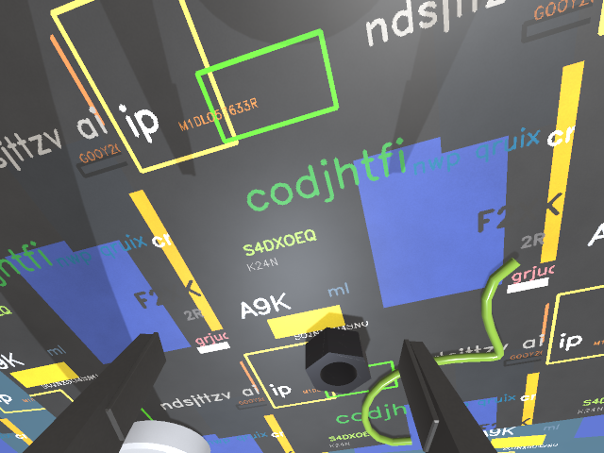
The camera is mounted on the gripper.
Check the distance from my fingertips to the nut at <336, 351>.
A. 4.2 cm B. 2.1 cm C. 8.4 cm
C
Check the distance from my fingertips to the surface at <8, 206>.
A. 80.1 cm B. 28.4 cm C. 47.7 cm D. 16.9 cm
D
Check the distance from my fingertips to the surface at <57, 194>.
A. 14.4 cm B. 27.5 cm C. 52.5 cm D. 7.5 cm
A
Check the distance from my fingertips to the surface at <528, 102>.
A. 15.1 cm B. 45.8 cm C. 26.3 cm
A
